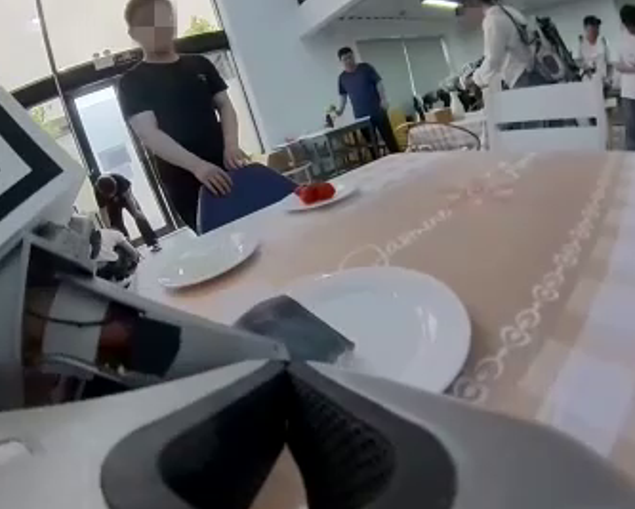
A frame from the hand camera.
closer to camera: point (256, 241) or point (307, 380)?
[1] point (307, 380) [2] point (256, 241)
1
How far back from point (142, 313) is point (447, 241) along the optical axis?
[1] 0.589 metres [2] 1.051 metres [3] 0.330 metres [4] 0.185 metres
4
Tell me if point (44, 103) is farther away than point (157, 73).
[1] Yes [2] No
1
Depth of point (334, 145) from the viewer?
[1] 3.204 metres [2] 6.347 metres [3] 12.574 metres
1
